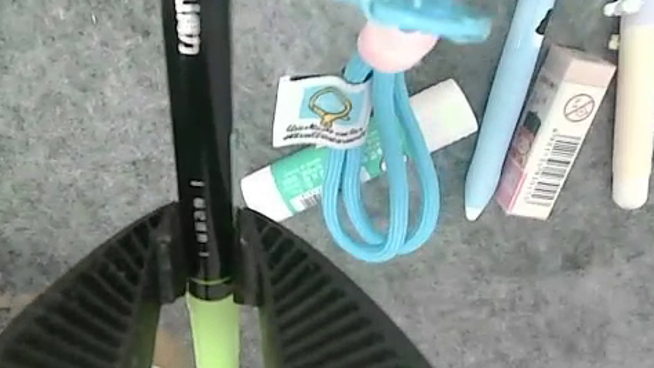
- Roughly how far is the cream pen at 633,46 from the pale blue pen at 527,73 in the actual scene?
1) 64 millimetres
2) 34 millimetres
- 2
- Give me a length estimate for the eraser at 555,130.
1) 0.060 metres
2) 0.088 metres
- 1
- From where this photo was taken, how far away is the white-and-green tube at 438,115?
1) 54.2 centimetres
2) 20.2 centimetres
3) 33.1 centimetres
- 2
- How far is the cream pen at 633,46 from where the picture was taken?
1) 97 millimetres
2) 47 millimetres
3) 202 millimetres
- 3
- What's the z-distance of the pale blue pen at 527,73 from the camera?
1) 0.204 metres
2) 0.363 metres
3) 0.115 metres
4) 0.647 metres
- 1
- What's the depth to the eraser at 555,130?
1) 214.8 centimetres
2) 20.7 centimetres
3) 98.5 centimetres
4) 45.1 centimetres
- 2
